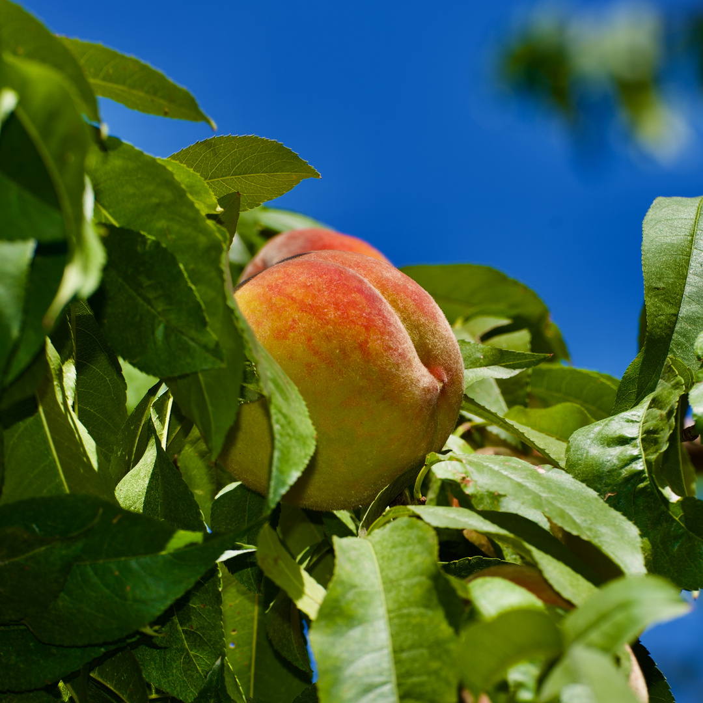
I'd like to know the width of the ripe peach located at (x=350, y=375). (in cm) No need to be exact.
7cm, roughly.
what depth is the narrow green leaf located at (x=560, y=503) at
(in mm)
278mm or so.
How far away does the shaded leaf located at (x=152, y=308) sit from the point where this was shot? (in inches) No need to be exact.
10in or so.
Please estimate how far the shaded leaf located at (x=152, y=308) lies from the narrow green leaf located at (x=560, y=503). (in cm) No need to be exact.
About 11cm.
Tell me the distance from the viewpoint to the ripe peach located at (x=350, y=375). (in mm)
The camera is 302mm from the ripe peach located at (x=350, y=375).
